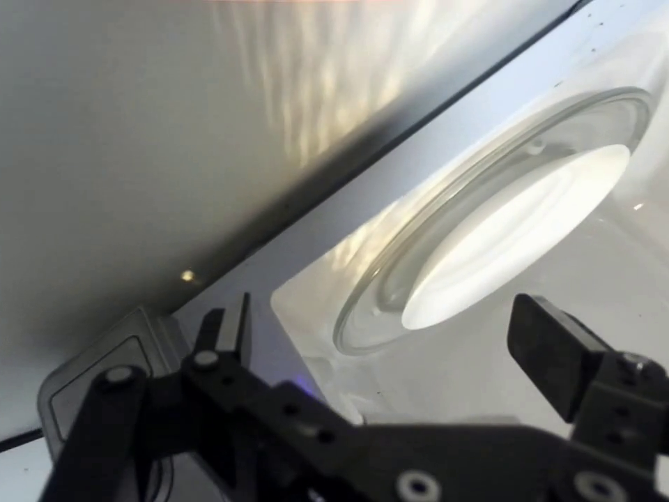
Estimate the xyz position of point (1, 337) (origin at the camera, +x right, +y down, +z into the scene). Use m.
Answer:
(-0.165, 0.043, 0.221)

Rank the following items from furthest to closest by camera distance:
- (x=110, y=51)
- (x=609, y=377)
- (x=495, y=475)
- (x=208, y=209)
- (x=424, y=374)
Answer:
(x=424, y=374)
(x=208, y=209)
(x=110, y=51)
(x=609, y=377)
(x=495, y=475)

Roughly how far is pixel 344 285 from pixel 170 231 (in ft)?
0.37

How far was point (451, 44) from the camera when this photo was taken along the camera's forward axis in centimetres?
25.5

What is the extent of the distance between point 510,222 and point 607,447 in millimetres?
304

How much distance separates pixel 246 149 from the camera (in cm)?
22.4

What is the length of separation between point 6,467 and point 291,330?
9.51 inches

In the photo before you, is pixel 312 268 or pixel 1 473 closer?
pixel 312 268

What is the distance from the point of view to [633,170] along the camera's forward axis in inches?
16.61

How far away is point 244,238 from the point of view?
28.0 cm

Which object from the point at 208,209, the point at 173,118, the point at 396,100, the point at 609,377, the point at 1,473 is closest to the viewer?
the point at 609,377

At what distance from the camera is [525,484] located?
3.04 inches

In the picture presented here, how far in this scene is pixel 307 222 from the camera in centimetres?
26.9

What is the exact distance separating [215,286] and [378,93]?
5.44 inches

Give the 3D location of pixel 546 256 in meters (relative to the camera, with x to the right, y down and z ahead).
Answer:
(0.210, 0.005, 0.502)

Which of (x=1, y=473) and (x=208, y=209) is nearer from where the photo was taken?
(x=208, y=209)

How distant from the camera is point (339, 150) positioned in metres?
0.27

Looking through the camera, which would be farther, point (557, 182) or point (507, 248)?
point (507, 248)

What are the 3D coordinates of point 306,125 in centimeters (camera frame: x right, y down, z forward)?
(-1.4, -6.2, 23.6)

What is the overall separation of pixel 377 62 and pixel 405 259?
5.20 inches

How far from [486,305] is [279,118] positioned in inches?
13.80

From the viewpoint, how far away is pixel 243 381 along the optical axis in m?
0.10

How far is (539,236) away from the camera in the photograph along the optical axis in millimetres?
408
